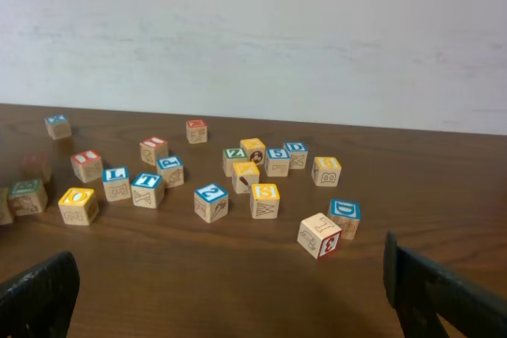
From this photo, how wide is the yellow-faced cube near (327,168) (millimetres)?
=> 37 millimeters
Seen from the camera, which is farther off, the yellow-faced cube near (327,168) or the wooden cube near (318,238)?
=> the yellow-faced cube
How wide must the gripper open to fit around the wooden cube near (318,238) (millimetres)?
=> 45 millimeters
